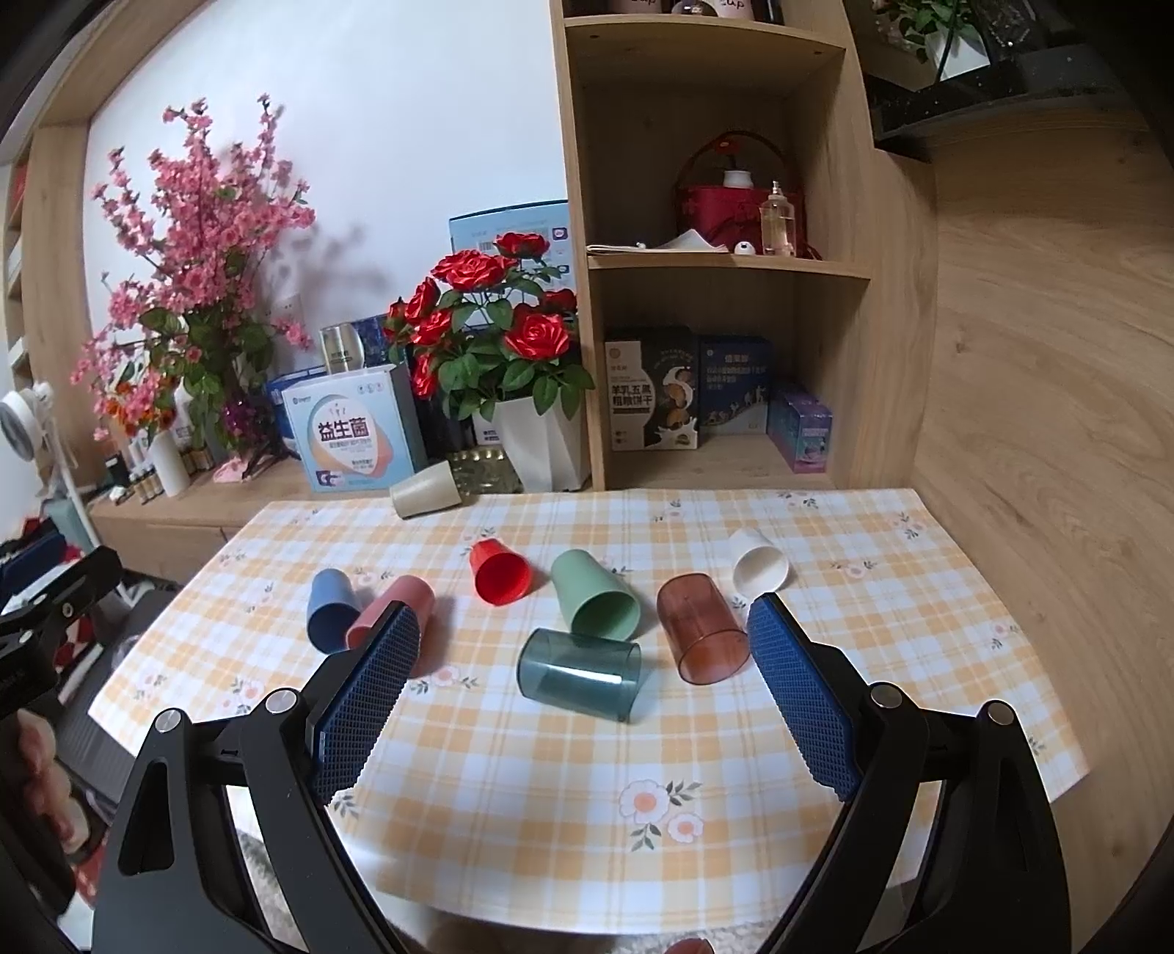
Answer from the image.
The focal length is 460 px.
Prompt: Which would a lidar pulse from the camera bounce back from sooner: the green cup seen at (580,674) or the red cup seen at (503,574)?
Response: the green cup

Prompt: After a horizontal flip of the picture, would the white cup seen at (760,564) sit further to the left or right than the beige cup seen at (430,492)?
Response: left

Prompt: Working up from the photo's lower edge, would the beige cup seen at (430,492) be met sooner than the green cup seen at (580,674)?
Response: no

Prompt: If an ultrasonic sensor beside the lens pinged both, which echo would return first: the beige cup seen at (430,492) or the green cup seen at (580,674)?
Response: the green cup

